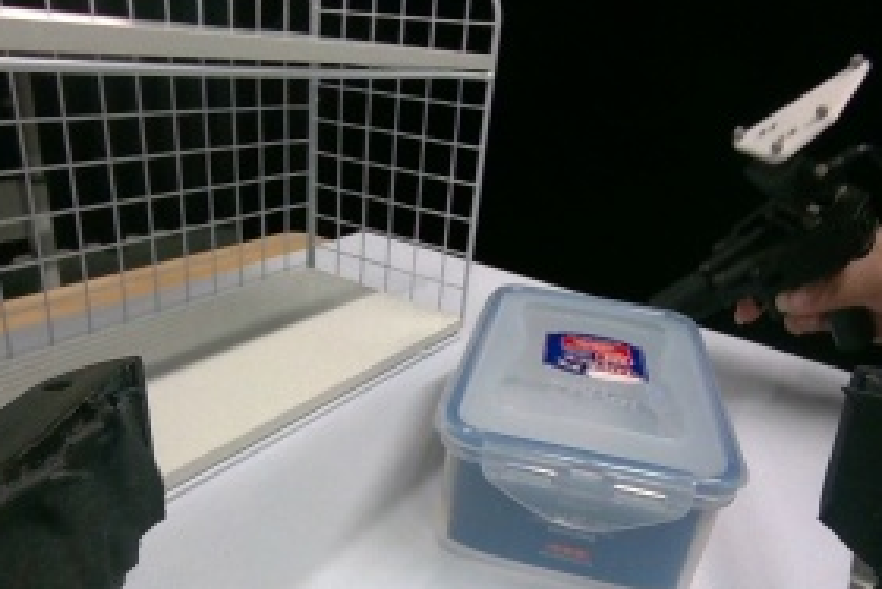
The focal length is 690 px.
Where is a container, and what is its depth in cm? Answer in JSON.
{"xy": [587, 433], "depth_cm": 28.7}
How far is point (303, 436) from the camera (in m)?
0.381
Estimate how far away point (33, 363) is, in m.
0.395
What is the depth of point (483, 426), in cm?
28.5
